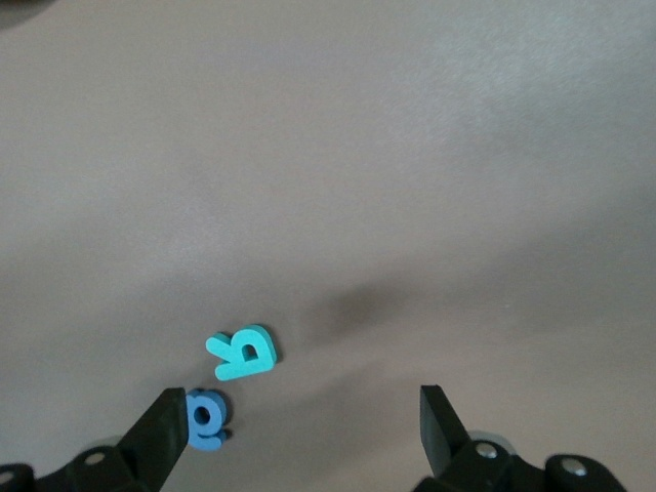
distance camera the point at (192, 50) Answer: It's 8.1in away.
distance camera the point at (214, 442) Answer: It's 8.8in away.
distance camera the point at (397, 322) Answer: It's 8.3in away.
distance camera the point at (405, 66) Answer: It's 7.6in away.
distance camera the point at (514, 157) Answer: It's 7.6in away.
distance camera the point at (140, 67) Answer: It's 8.2in away.
